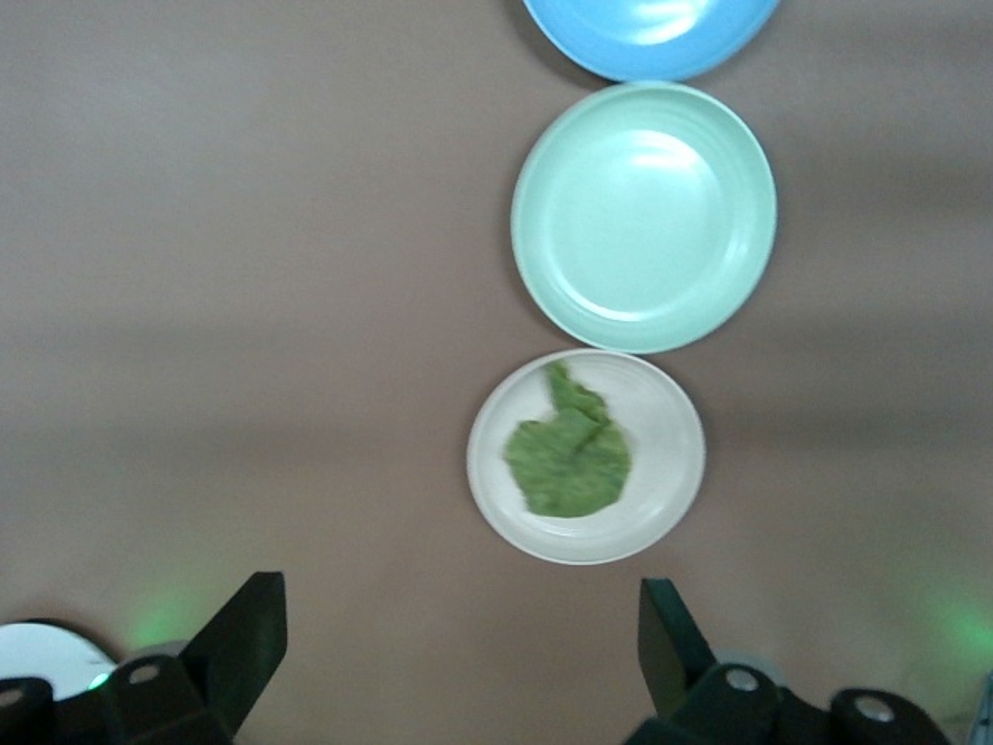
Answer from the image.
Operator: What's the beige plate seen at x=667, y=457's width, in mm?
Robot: roughly 201 millimetres
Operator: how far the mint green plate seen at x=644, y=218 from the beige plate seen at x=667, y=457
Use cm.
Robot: Roughly 20.5 centimetres.
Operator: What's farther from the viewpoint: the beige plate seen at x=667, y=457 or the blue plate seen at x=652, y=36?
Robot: I think the beige plate.
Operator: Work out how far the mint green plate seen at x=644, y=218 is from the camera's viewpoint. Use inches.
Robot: About 18.4 inches from the camera.
